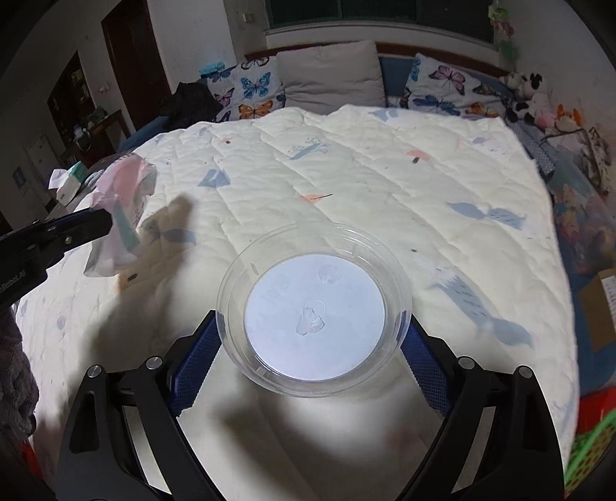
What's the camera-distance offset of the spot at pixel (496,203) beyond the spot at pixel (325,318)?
Close to 6.8cm.
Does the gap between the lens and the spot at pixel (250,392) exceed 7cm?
yes
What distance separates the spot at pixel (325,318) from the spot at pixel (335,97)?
About 132.0cm, straight-line.
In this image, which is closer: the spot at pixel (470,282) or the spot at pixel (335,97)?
Pretty sure it's the spot at pixel (470,282).
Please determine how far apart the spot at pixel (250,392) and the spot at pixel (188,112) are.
It comes to 177.8cm.
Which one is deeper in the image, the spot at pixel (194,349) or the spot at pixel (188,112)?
Farther: the spot at pixel (188,112)
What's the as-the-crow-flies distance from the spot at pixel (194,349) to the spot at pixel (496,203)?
It comes to 26.6cm.
